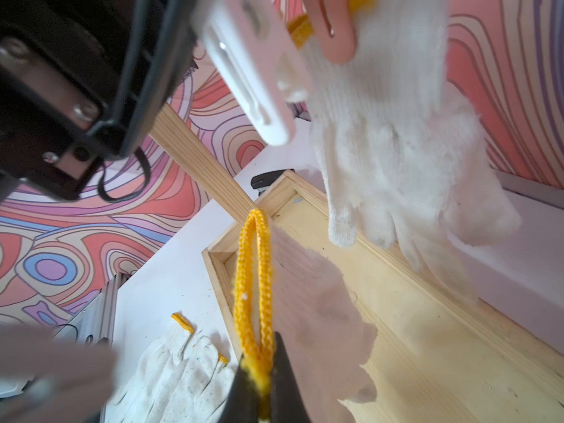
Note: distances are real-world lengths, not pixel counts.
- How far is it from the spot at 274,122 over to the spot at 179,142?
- 29.9cm
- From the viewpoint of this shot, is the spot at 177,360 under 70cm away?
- Yep
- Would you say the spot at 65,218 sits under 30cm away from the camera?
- Nope
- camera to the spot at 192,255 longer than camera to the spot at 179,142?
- Yep
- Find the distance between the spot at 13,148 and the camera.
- 8.5cm
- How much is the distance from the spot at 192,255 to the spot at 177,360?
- 22.1cm
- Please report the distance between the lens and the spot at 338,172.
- 18.5cm
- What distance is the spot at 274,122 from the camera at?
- 7.9cm
